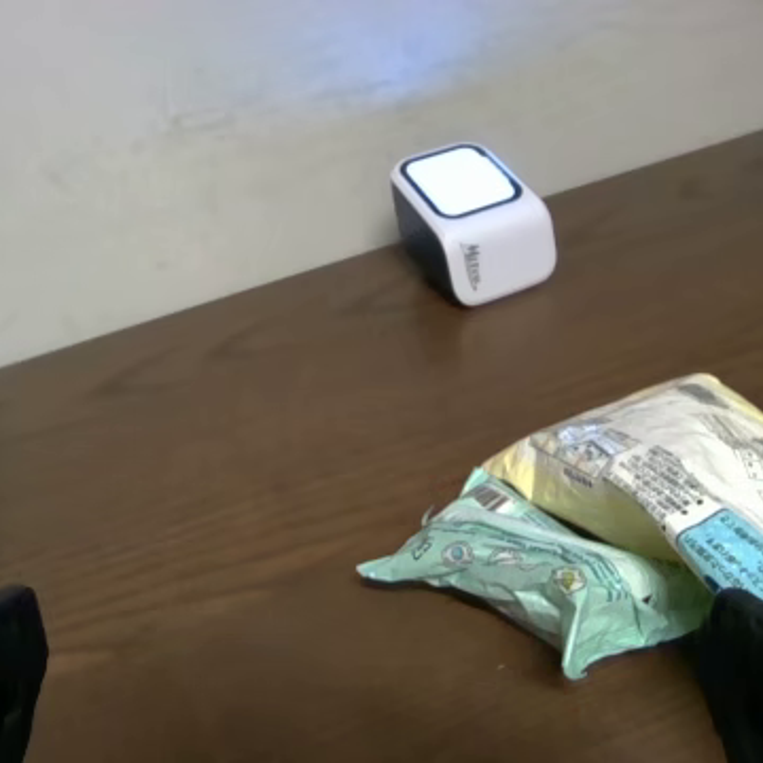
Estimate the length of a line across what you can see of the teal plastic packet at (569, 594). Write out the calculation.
True size ≈ 10.2 cm
Opposite edges: (423, 525), (664, 640)
Size in pixels = √((664 − 423)² + (640 − 525)²) = 267 px
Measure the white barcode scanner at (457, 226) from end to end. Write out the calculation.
True size ≈ 10.7 cm
Opposite edges: (406, 244), (541, 199)
Size in pixels = √((541 − 406)² + (244 − 199)²) = 142 px
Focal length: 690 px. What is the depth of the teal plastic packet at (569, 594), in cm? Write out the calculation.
Distance from the camera = focal length × true size / size in pixels = 690 × 10.2 / 267 = 26.4 cm
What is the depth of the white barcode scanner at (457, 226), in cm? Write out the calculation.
Distance from the camera = focal length × true size / size in pixels = 690 × 10.7 / 142 = 52.0 cm
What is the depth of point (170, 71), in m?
0.505
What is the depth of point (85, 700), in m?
0.280
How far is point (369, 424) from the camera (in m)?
0.405
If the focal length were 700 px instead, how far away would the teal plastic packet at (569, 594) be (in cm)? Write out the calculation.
Distance from the camera = focal length × true size / size in pixels = 700 × 10.2 / 267 = 26.7 cm
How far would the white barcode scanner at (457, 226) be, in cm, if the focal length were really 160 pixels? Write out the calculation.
Distance from the camera = focal length × true size / size in pixels = 160 × 10.7 / 142 = 12.1 cm
